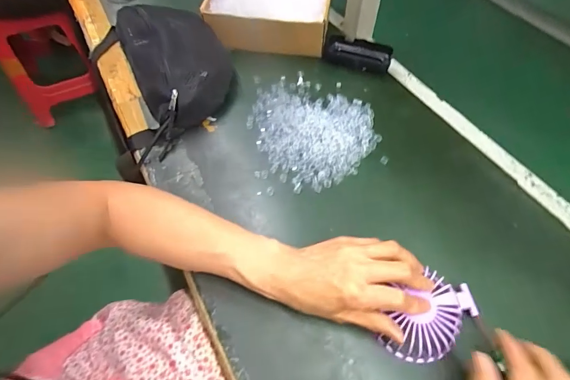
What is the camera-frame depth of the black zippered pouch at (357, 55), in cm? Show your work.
Edge pixels: (323, 48), (391, 61)
Physical size across the view ≈ 11.6 cm
Apparent size = √((391 - 323)² + (61 - 48)²) = 69 px
Focal length ≈ 350 px
Distance from the camera = focal length · physical size / apparent size = 350 · 11.6 / 69 = 58.8 cm
